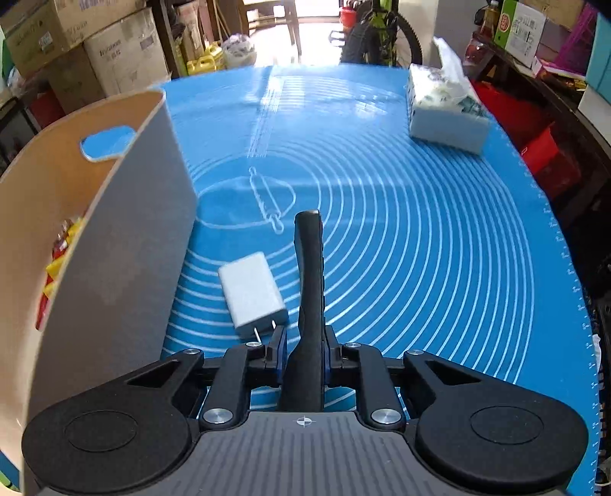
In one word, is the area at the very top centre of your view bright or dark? Bright
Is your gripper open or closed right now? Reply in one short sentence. The gripper looks closed around a long black object.
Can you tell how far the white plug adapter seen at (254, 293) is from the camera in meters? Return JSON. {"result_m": 0.177}
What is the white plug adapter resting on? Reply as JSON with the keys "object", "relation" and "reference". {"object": "white plug adapter", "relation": "on", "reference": "blue mat"}
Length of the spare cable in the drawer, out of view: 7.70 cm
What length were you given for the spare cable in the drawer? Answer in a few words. 7.70 cm
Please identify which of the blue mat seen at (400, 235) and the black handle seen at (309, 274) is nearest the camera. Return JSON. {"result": "black handle"}
